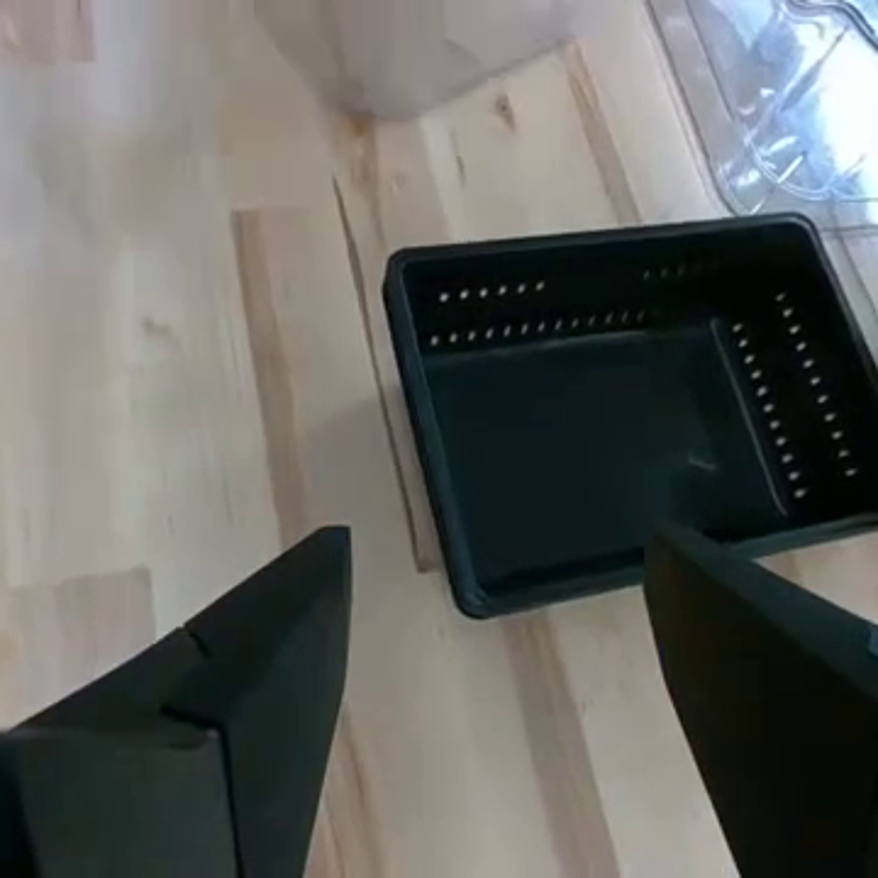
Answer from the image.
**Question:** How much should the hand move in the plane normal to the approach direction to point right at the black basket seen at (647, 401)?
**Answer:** 2.6 in to the right, 1.5 in down.

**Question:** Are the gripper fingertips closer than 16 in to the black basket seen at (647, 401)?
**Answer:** Yes.

